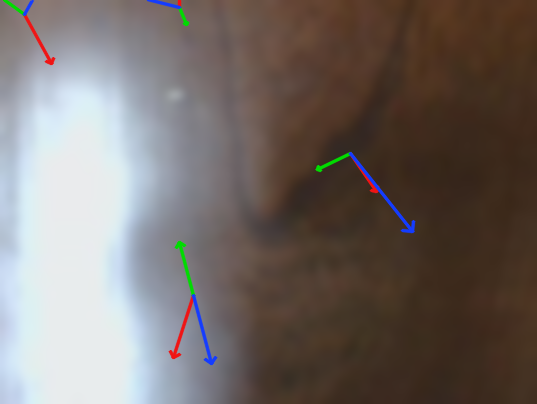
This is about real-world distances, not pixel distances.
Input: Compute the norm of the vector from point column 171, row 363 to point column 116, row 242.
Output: about 40 mm
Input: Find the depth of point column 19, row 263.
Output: about 285 mm
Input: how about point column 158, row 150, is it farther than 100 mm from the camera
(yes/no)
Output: yes
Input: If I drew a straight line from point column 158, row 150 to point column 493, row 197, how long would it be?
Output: about 98 mm
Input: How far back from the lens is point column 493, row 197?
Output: about 275 mm
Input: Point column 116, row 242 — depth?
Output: about 283 mm
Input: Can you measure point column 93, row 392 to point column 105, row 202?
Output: about 59 mm
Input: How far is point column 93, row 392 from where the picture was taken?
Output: about 292 mm
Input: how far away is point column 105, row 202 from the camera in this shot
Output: about 280 mm
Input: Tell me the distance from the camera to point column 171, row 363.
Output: about 289 mm
